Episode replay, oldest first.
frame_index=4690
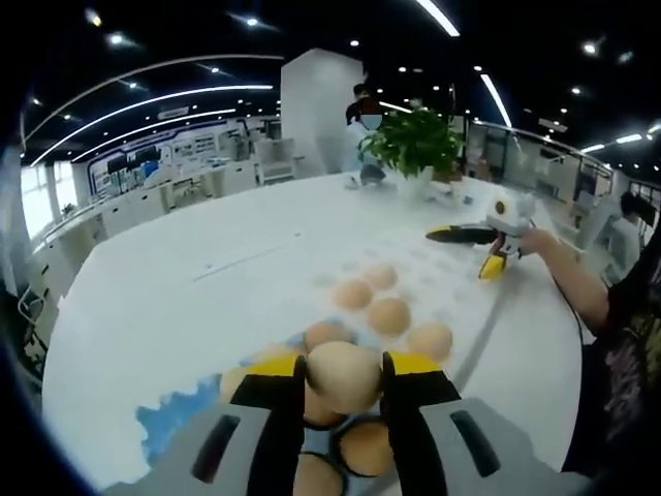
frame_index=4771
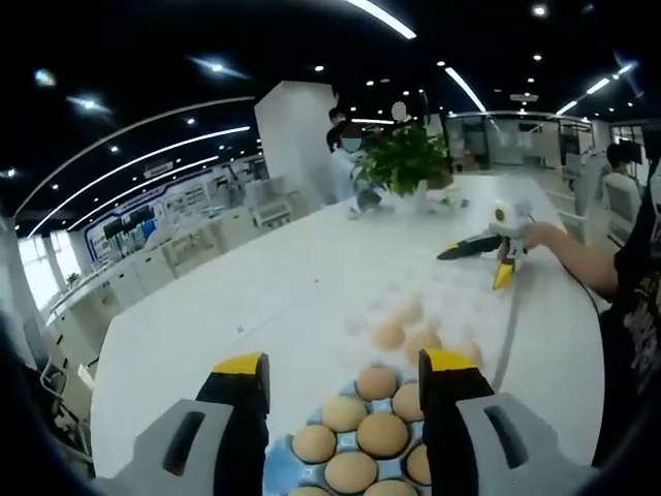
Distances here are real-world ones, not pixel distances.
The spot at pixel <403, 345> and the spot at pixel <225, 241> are two thousand six hundred twelve millimetres apart.
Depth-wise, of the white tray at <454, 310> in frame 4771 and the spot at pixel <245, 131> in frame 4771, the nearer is the white tray at <454, 310> in frame 4771.
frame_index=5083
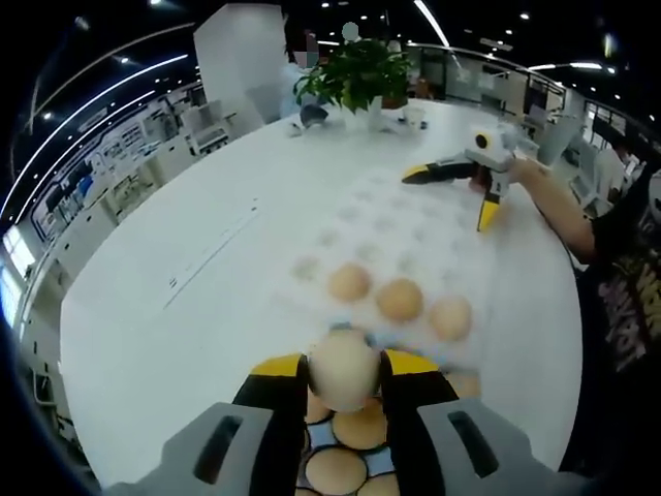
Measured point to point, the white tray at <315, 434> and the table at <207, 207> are four hundred eighty-one millimetres apart.
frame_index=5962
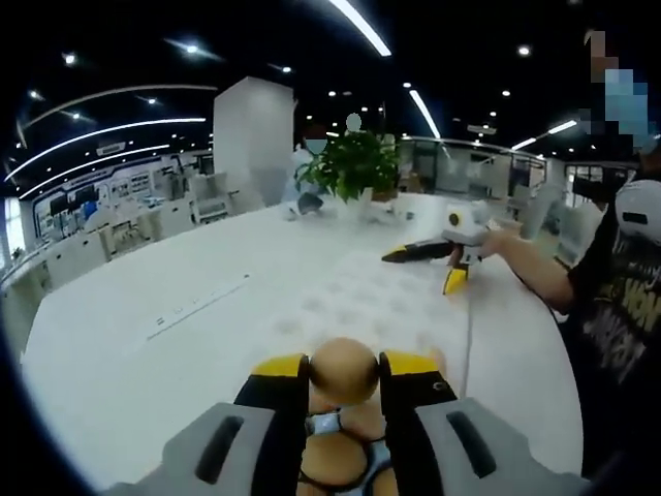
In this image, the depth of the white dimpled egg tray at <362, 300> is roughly two hundred ninety-two millimetres.
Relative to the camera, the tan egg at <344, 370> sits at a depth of ninety-two millimetres.
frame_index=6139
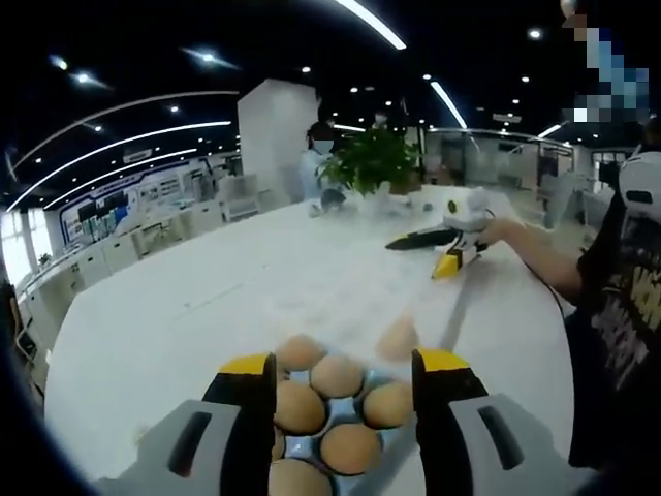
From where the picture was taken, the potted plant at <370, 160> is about seven hundred one millimetres away.
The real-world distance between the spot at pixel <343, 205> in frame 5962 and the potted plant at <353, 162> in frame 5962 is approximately one hundred sixty-six millimetres.
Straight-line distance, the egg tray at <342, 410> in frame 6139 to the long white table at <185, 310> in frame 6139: three hundred fifty-three millimetres.
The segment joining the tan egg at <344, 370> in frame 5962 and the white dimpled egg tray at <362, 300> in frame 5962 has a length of two hundred two millimetres.
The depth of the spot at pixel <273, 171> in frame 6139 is three thousand thirty-eight millimetres.
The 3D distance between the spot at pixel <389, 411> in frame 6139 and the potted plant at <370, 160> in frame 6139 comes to seven hundred twenty-four millimetres.
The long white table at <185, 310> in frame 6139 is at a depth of three hundred thirty millimetres.
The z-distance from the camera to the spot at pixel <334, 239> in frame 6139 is six hundred eight millimetres.
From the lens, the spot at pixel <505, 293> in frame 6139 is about two hundred eighty-six millimetres away.
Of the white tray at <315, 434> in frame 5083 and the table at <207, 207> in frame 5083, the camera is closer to the white tray.
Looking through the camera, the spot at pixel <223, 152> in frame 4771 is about four thousand five hundred eighty-two millimetres away.
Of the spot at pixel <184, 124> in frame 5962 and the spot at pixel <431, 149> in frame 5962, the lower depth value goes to the spot at pixel <184, 124> in frame 5962.
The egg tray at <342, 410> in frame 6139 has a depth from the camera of one hundred thirty-five millimetres.
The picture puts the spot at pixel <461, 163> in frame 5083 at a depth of three hundred one millimetres.
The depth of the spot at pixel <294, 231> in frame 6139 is seven hundred twenty-three millimetres.
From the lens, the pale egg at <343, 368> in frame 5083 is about ninety millimetres away.
